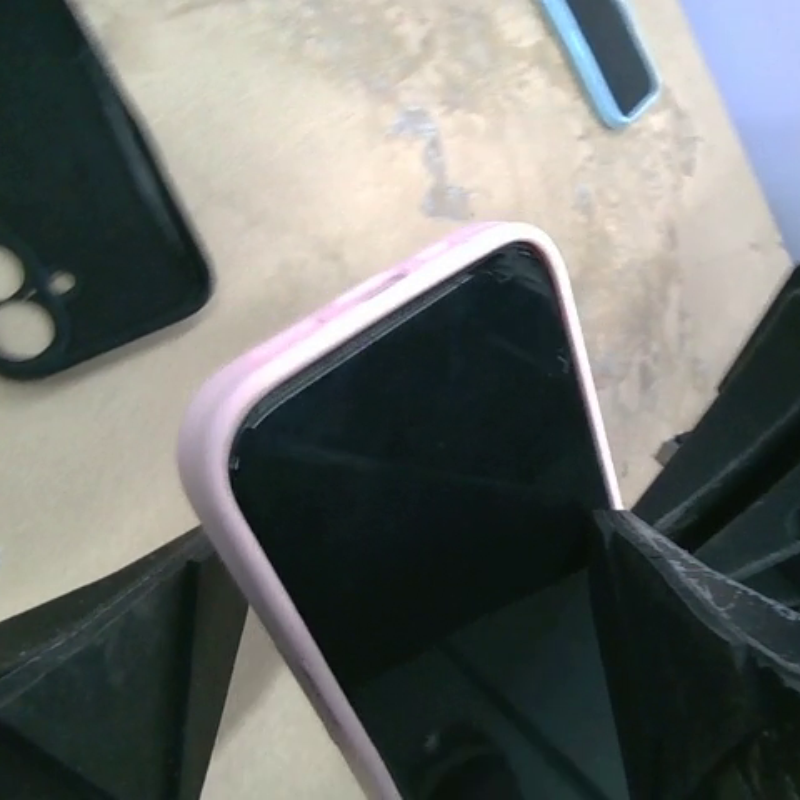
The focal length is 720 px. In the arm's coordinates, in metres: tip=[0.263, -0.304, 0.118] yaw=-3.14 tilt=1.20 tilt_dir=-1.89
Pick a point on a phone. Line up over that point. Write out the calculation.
Phone: pixel (405, 535)
Where the gripper would land: (421, 527)
Error right in the image ≈ -0.020 m
Error up in the image ≈ -0.004 m
Image right, in the arm's axes = (cos(yaw), sin(yaw)) = (cos(-3.14), sin(-3.14)) = (-1.000, -0.002)
Image up, in the arm's axes = (-sin(yaw), cos(yaw)) = (0.002, -1.000)
Move = error right × image right + error up × image up = -0.020 × (-1.000, -0.002) + (-0.004) × (0.002, -1.000) = (0.020, 0.004) m
New position = tip + move = (0.263, -0.304) + (0.020, 0.004) = (0.283, -0.300) m
Length of the move = √(0.020² + 0.004²) = 0.02040 m
Lined up to begin with (within 0.02 m)? 0.02040 ≥ 0.02, so no
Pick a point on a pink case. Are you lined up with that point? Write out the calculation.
Pink case: pixel (217, 500)
Where the gripper would land: (421, 527)
Error right in the image ≈ -0.054 m
Error up in the image ≈ -0.001 m
Image right, in the arm's axes = (cos(yaw), sin(yaw)) = (cos(-3.14), sin(-3.14)) = (-1.000, -0.002)
Image up, in the arm's axes = (-sin(yaw), cos(yaw)) = (0.002, -1.000)
Move = error right × image right + error up × image up = -0.054 × (-1.000, -0.002) + (-0.001) × (0.002, -1.000) = (0.054, 0.001) m
New position = tip + move = (0.263, -0.304) + (0.054, 0.001) = (0.317, -0.303) m
Length of the move = √(0.054² + 0.001²) = 0.054 m
Lined up (within 0.02 m)? 0.054 ≥ 0.02, so no
